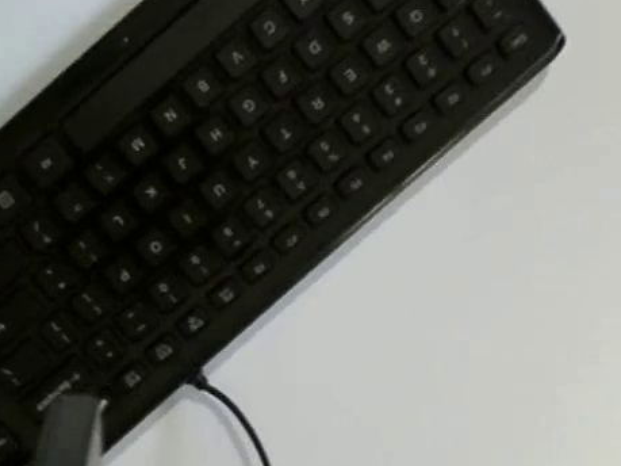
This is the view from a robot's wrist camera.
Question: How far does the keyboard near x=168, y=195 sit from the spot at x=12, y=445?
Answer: ~13.1 cm

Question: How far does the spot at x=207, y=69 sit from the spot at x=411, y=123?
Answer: ~9.4 cm

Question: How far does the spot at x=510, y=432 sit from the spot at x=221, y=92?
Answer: ~22.6 cm

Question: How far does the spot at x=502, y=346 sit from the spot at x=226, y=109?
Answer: ~18.3 cm

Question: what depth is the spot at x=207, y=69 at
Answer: ~43.6 cm

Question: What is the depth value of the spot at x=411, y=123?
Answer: ~45.7 cm

